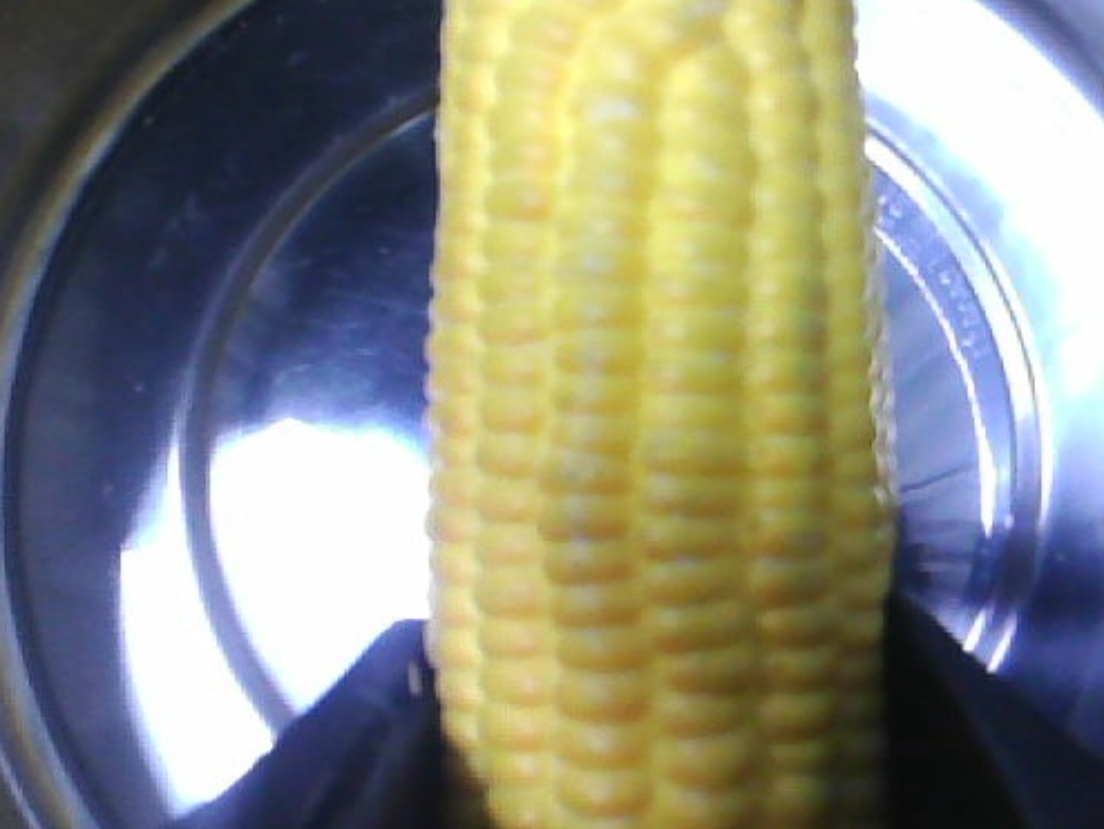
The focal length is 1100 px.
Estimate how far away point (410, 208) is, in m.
0.17
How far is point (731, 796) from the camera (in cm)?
8.7
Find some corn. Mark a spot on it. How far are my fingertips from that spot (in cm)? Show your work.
Where the fingertips would meet: pixel (662, 693), depth ≈ 11.7 cm
Corn: pixel (664, 523), depth ≈ 8.8 cm
Ahead = object depth − fingertip depth = 8.8 − 11.7 = -2.9 cm
Right of the fingertips ≈ -0.1 cm
Down from the fingertips ≈ -2.1 cm
Distance = √(ahead² + right² + down²) = √((-2.9)² + (-0.1)² + (-2.1)²) = 3.6 cm
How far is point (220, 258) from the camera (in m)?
0.17
